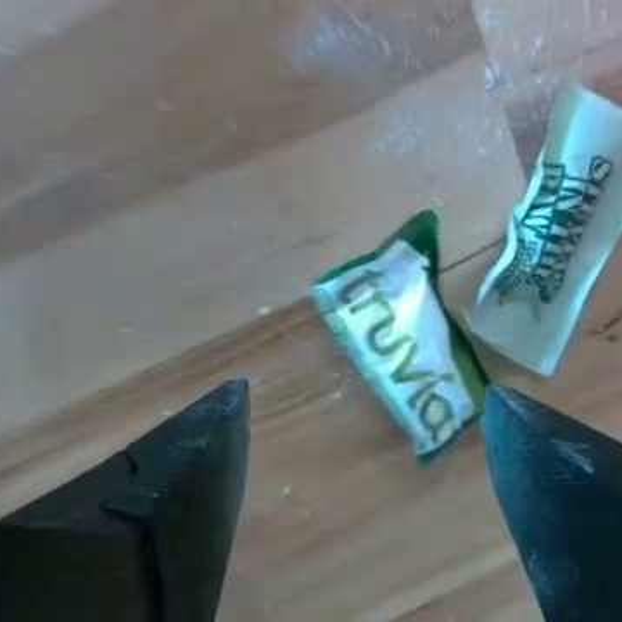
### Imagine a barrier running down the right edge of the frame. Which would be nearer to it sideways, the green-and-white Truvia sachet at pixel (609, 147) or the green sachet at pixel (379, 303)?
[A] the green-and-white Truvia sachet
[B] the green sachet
A

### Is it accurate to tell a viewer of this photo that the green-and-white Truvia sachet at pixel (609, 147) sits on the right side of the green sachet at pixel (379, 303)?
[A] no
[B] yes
B

